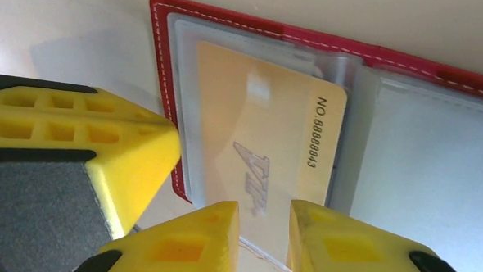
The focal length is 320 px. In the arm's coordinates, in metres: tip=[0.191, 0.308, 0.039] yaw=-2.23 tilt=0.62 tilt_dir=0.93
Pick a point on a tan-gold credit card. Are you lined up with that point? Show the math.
Tan-gold credit card: at (270, 142)
Where the gripper would land, going straight down: (299, 178)
Offset right in the picture ≈ -0.012 m
Offset up in the picture ≈ 0.009 m
Picture right, in the arm's axes = (cos(yaw), sin(yaw)) = (cos(-2.23), sin(-2.23)) = (-0.612, -0.790)
Picture up, in the arm's axes = (-sin(yaw), cos(yaw)) = (0.790, -0.612)
Move = offset right * picture right + offset up * picture up = -0.012 * (-0.612, -0.790) + 0.009 * (0.790, -0.612) = (0.014, 0.004) m
New position = tip + move = (0.191, 0.308) + (0.014, 0.004) = (0.205, 0.312) m
Length of the move = sqrt(0.014^2 + 0.004^2) = 0.015 m
Lined up (within 0.02 m)? 0.015 < 0.02, so yes
